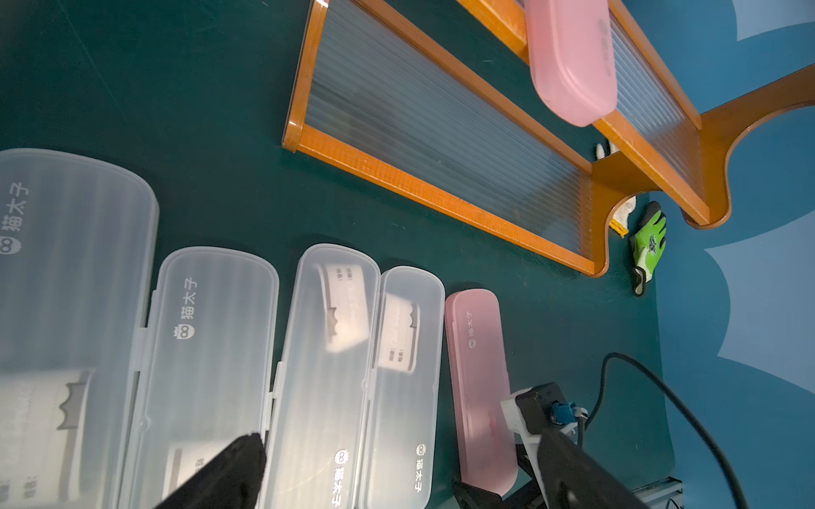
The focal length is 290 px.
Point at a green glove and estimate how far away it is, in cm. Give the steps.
Position in the image: (649, 239)
Edges: (644, 293), (650, 202)
Span in pixels = √((650 - 644)² + (293 - 202)²) = 91 px
Physical span ≈ 19.0 cm
Depth = focal length × physical span / span in pixels = 290 × 19.0 / 91 = 60.5 cm
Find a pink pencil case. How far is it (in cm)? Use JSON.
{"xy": [479, 375], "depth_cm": 31.7}
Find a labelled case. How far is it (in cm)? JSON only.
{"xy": [400, 433], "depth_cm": 25.8}
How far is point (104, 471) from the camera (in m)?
0.16
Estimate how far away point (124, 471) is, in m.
0.17
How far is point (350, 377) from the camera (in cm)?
24.0
